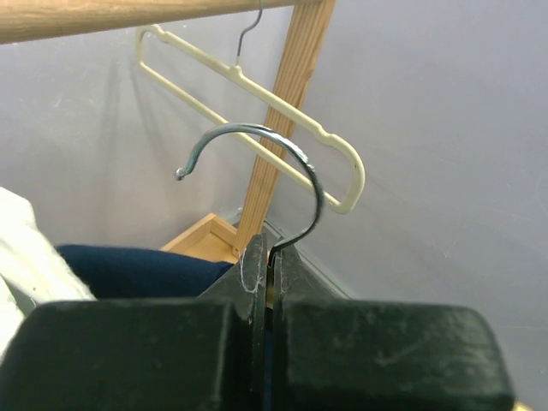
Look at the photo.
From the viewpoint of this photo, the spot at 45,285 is 15.3 centimeters away.
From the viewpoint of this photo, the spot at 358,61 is 58.9 centimeters away.
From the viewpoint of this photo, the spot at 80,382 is 2.9 centimeters away.
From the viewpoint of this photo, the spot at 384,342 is 3.2 centimeters away.
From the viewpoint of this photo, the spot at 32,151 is 44.9 centimeters away.
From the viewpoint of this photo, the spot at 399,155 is 59.7 centimeters away.
